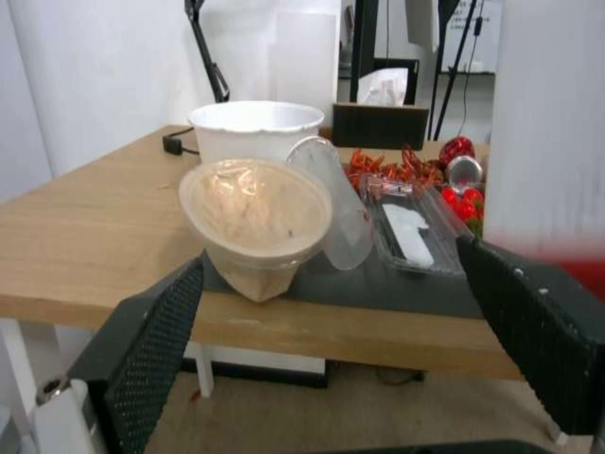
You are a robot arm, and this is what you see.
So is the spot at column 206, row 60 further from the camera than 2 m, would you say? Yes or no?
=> No.
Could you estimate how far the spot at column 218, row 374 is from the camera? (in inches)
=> 45.1
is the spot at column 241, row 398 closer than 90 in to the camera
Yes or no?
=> Yes.
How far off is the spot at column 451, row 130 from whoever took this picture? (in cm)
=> 270.6
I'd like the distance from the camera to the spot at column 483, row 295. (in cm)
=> 9.9
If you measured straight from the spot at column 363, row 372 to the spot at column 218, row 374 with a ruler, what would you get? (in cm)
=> 55.1
